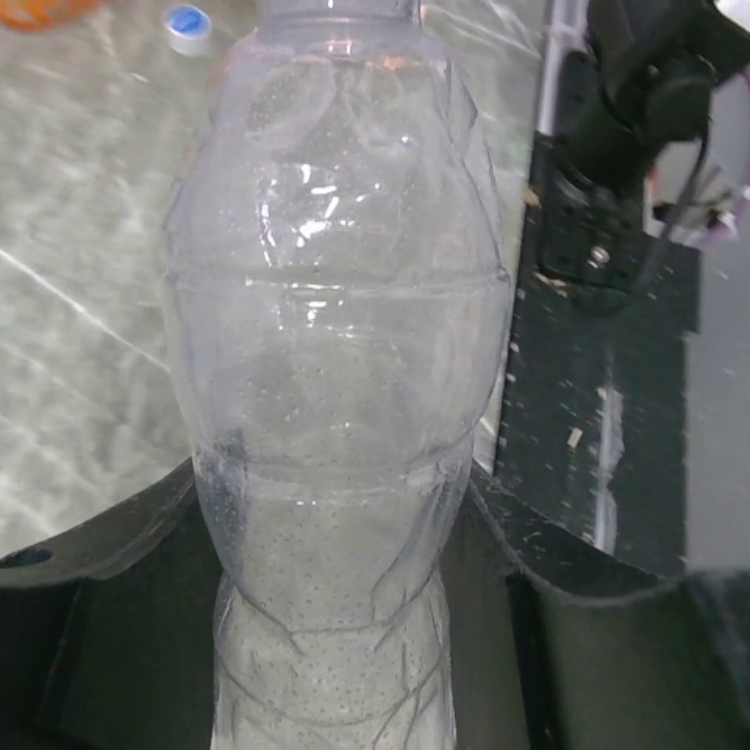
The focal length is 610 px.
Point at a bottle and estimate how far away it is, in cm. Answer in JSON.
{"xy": [336, 285], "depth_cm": 7.9}
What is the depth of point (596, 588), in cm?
6.4
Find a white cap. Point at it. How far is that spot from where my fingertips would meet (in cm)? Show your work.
Where the fingertips would meet: pixel (343, 451), depth ~ 14.9 cm
White cap: pixel (188, 24), depth ~ 42.4 cm
Forward = object depth - fingertip depth = 42.4 - 14.9 = 27.5 cm
Right of the fingertips ~ -12.0 cm
Down from the fingertips ~ -26.6 cm
Distance = sqrt(forward**2 + right**2 + down**2) = sqrt(27.5**2 + (-12.0)**2 + (-26.6)**2) = 40.1 cm
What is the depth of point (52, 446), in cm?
33.1
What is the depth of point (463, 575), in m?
0.099
